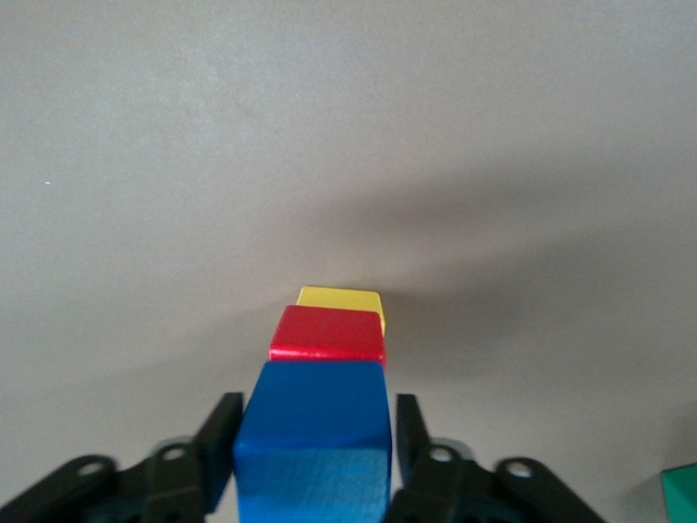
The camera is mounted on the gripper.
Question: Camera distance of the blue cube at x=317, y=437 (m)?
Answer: It's about 0.126 meters away.

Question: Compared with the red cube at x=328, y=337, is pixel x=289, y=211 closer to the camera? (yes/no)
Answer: No.

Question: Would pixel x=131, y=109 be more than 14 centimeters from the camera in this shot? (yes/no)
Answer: Yes.

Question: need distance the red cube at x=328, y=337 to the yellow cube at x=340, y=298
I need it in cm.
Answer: Around 6.3 centimeters, point to point.

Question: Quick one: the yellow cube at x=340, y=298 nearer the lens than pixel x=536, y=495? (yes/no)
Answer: No.

